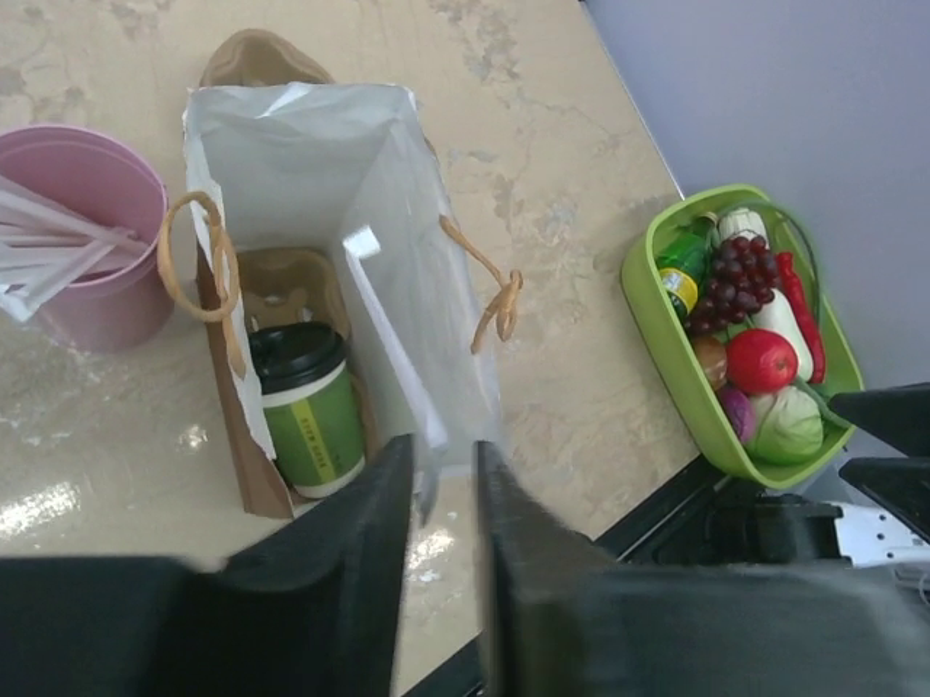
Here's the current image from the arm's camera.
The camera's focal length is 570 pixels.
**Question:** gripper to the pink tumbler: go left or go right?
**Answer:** Left

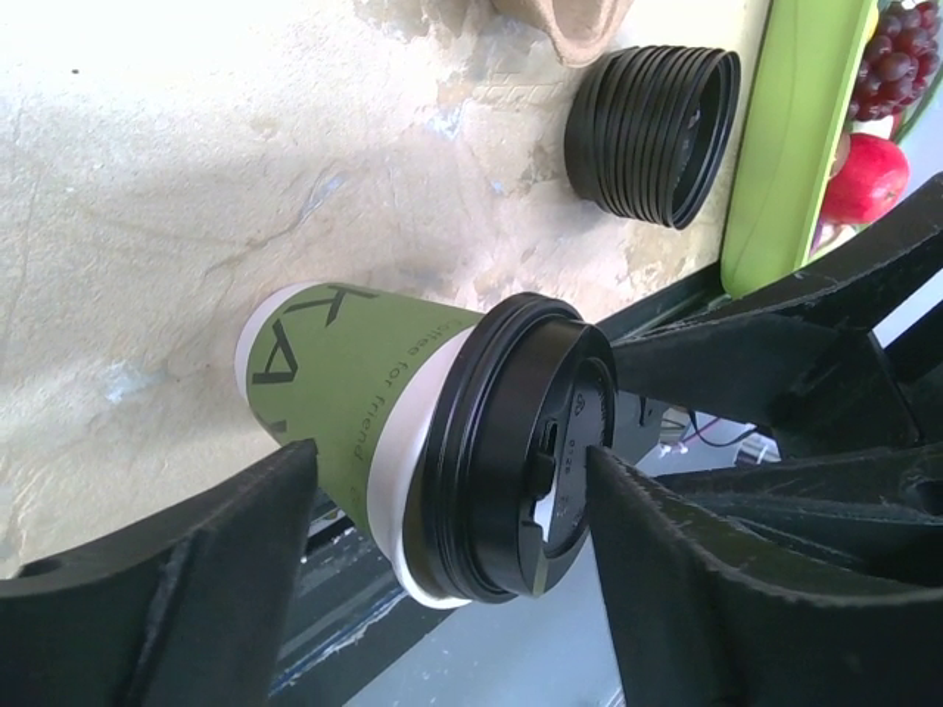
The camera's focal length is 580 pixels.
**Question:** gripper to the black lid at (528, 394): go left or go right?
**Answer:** Right

